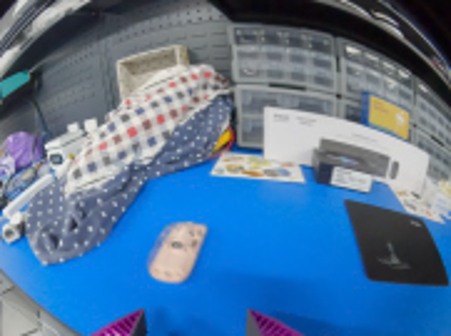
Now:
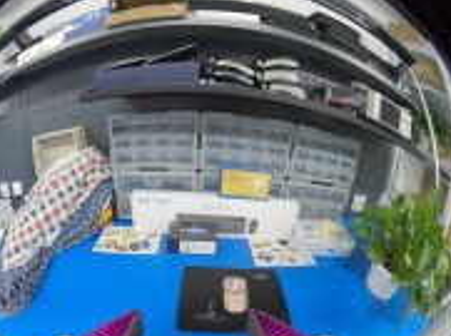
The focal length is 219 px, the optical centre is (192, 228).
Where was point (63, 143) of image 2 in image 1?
[157, 66]
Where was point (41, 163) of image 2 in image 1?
[127, 88]
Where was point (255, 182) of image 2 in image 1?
[397, 118]
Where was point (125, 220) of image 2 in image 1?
[247, 148]
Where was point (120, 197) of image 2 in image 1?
[243, 119]
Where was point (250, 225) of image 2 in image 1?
[392, 167]
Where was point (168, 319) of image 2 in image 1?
[352, 264]
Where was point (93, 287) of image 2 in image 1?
[222, 215]
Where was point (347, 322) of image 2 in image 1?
out of view
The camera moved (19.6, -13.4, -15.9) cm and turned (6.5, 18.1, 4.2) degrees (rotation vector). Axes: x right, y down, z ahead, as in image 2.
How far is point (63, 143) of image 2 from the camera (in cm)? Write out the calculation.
Same point in image 1: (157, 66)
Lens distortion: too large to triangulate
Depth by eye ≈ 77.8 cm
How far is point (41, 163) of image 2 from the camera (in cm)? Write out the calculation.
Same point in image 1: (127, 88)
Lens distortion: too large to triangulate
Depth by eye ≈ 77.6 cm
